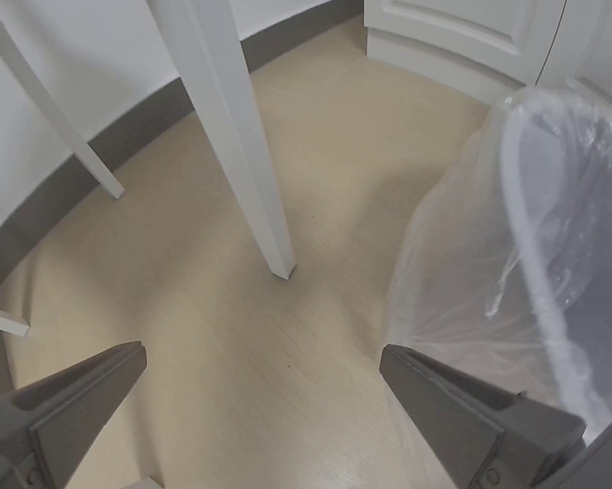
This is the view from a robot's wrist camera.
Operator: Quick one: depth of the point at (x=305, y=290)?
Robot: Roughly 12.9 in.
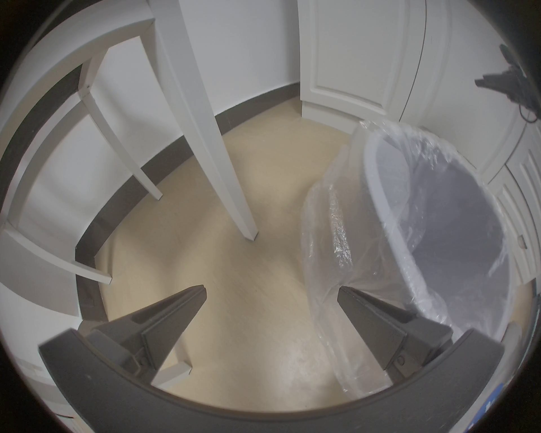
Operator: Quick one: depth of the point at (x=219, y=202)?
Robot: Roughly 15.3 in.
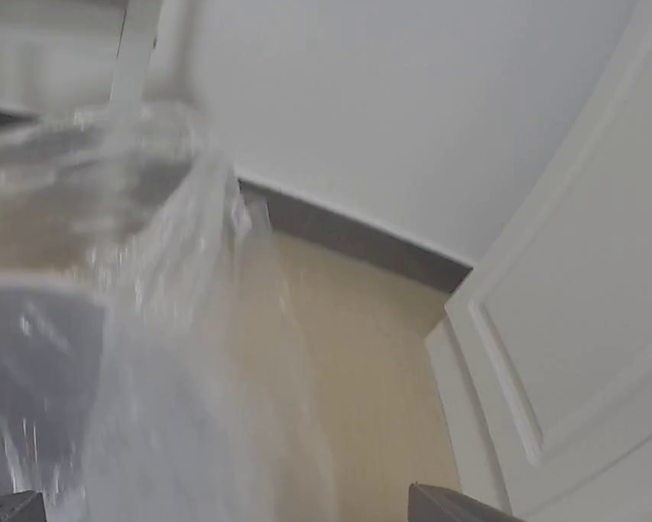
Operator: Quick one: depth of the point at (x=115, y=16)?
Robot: Roughly 9.7 in.
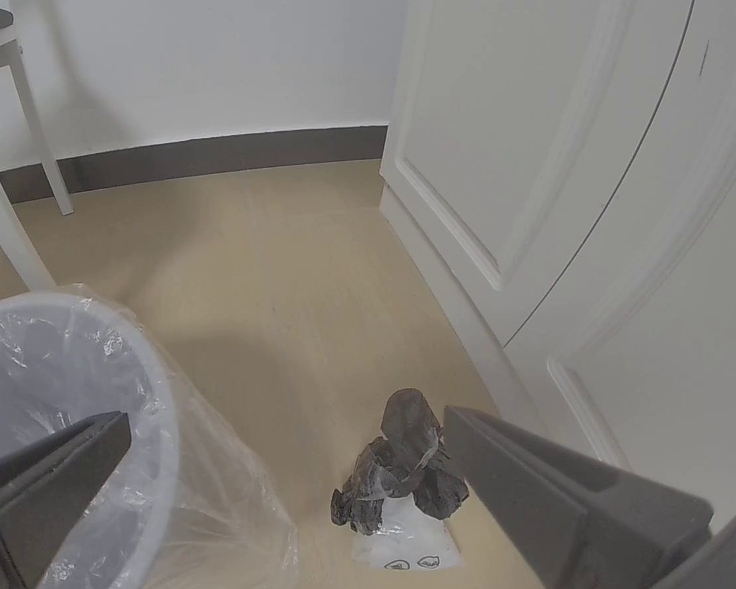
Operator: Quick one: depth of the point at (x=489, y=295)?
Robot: Roughly 17.1 in.
